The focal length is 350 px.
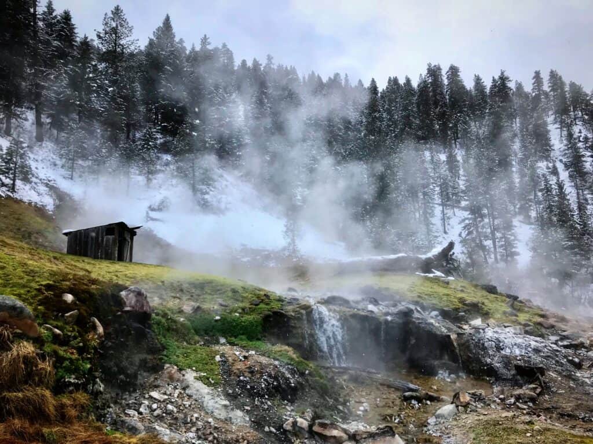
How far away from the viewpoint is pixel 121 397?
7.52 meters

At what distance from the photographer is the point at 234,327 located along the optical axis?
12.8 metres

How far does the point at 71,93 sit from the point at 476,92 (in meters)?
78.2

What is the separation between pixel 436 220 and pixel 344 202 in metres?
18.7

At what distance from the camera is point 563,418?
34.0 ft

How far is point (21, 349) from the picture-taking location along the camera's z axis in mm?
5816

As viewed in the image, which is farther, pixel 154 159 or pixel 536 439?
pixel 154 159

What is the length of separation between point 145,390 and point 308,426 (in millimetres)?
3926

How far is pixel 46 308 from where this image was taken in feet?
26.0

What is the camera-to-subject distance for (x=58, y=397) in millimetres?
5938

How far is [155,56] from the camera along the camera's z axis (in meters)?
55.7

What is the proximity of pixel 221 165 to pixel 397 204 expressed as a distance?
2852 cm

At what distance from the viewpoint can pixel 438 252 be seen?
113 feet

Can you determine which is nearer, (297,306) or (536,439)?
(536,439)

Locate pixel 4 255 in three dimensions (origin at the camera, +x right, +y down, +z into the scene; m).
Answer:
(-8.85, 1.02, 10.62)

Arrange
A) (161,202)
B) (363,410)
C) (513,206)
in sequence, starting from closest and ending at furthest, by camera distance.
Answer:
(363,410) < (161,202) < (513,206)

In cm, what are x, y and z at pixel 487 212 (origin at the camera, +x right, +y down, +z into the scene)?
(3183, -164, 5838)

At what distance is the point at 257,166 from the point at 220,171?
6.30 m

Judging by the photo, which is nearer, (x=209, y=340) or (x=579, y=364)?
(x=209, y=340)

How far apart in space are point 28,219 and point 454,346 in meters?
32.6

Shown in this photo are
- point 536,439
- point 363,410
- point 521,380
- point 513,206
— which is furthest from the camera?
point 513,206

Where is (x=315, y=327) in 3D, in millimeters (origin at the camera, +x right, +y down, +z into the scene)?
(806, 4516, 14992)

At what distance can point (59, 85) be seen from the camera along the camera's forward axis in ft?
136
